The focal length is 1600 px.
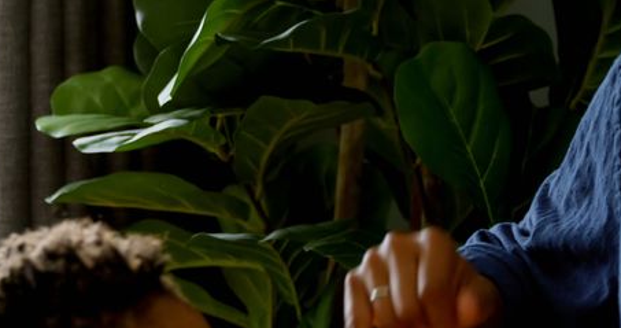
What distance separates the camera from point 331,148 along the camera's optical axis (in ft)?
7.62

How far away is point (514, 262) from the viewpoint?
1.42 metres

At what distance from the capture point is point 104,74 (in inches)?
88.2

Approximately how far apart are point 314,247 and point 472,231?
0.98 ft

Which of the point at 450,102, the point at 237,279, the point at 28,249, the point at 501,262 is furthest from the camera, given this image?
the point at 237,279

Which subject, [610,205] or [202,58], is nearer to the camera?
[610,205]

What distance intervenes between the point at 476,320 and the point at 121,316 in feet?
1.04

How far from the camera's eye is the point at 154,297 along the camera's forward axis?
3.84ft

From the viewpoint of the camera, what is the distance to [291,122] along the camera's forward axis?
206cm

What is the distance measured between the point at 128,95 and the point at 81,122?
0.13 metres

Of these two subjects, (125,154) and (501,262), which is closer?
(501,262)

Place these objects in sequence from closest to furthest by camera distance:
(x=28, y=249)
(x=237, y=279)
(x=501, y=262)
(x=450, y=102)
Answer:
1. (x=28, y=249)
2. (x=501, y=262)
3. (x=450, y=102)
4. (x=237, y=279)

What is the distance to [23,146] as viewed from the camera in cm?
244

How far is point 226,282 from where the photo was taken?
241 centimetres

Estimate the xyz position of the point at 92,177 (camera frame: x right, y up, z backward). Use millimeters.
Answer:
(-336, -21, -2500)

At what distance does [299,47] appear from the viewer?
6.42 feet

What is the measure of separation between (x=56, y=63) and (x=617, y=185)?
4.24 feet

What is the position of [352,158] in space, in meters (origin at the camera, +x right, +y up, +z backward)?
(0.06, 0.01, -2.27)

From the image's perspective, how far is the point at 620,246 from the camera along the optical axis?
1342 mm

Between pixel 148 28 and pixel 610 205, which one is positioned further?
pixel 148 28

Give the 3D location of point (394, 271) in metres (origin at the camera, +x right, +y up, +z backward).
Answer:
(0.07, -0.08, -1.26)

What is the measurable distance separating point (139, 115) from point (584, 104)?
2.03ft

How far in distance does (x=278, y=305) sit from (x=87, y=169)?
1.32 feet
